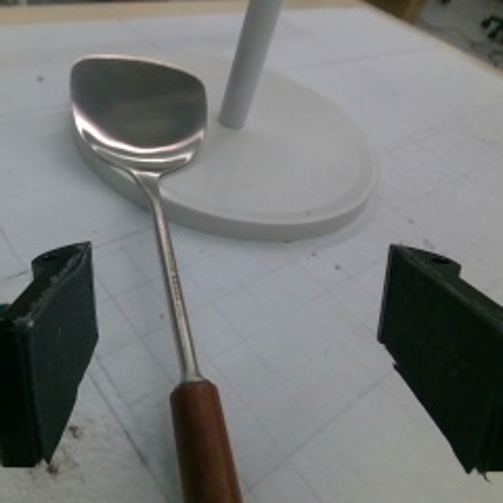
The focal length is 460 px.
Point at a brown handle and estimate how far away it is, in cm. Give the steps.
Position in the image: (208, 476)
Endpoints: (176, 447), (226, 440)
Apparent span = √((226 - 176)² + (447 - 440)²) = 50 px
True span ≈ 1.6 cm
Depth = focal length · true span / apparent span = 460 · 1.6 / 50 = 14.7 cm
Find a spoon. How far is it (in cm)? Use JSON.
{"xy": [137, 99], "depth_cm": 27.6}
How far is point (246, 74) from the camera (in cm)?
28.2
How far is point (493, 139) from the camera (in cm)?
41.0
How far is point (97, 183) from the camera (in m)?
0.259
